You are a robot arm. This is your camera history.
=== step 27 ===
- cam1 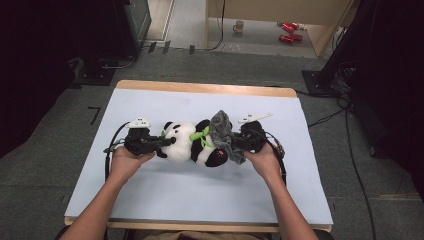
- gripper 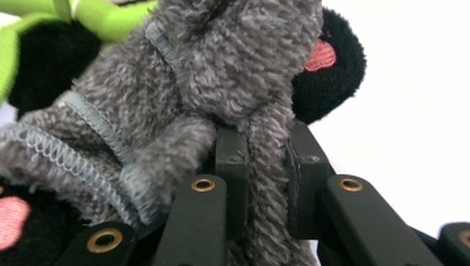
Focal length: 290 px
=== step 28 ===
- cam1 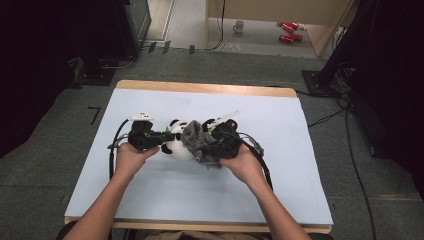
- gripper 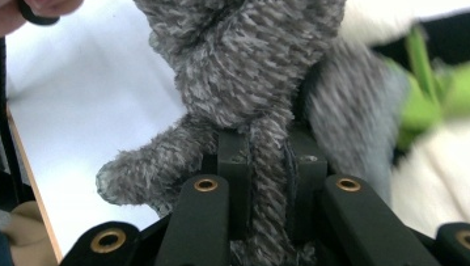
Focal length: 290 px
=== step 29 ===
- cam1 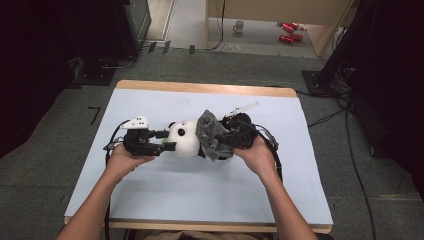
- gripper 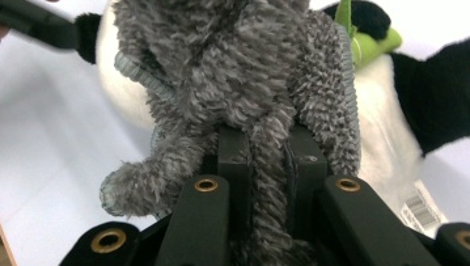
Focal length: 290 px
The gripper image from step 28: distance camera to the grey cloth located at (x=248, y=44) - 81 millimetres
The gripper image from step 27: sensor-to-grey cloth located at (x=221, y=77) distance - 86 millimetres
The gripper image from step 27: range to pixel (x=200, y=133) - 90 millimetres
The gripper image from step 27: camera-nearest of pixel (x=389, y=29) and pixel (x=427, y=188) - Pixel (x=427, y=188)
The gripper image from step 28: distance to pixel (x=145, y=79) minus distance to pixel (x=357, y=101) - 188 millimetres
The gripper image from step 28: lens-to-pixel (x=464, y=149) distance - 183 millimetres
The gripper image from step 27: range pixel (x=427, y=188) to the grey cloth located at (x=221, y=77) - 156 millimetres
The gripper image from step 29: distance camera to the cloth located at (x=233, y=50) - 80 millimetres
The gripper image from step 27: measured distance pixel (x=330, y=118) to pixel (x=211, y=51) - 139 millimetres
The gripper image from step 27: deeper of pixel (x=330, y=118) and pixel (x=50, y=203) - Pixel (x=330, y=118)
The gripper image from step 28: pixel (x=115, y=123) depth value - 266 millimetres
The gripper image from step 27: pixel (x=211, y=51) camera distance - 85 millimetres
